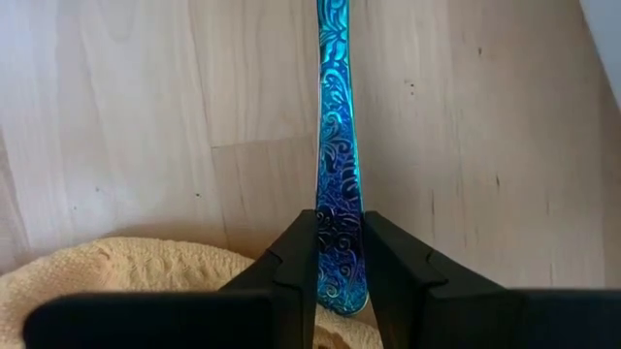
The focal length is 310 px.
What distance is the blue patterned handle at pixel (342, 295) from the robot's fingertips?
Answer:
approx 0.022 meters
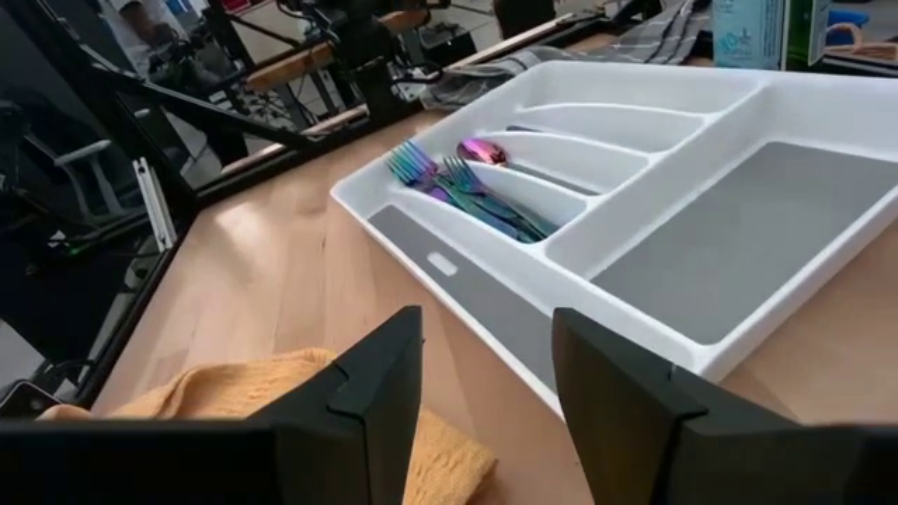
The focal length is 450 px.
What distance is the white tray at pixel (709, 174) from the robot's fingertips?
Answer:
approx 0.307 meters
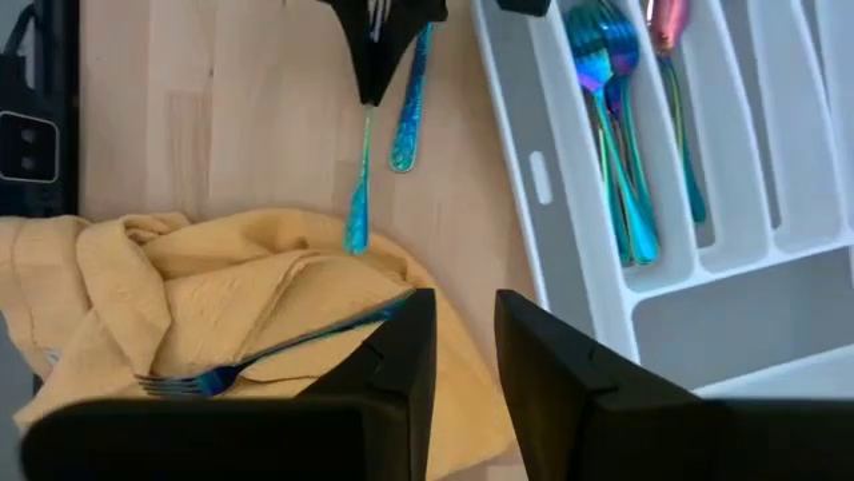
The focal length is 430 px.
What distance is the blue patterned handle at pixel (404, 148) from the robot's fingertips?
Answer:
approx 0.245 meters
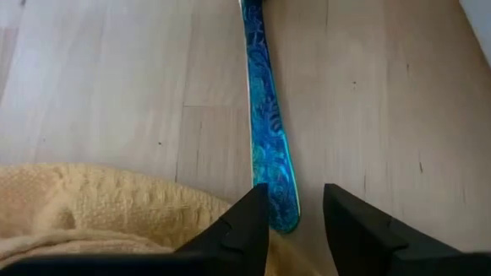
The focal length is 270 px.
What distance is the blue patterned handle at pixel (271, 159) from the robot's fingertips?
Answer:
approx 0.020 meters
